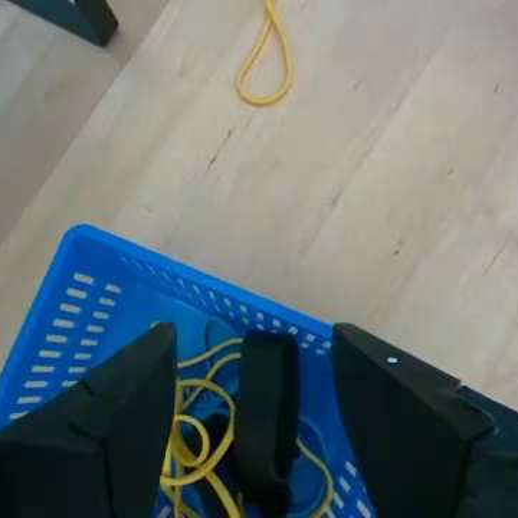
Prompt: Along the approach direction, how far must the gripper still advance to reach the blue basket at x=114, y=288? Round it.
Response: 4 in.

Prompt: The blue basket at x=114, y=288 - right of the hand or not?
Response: No.

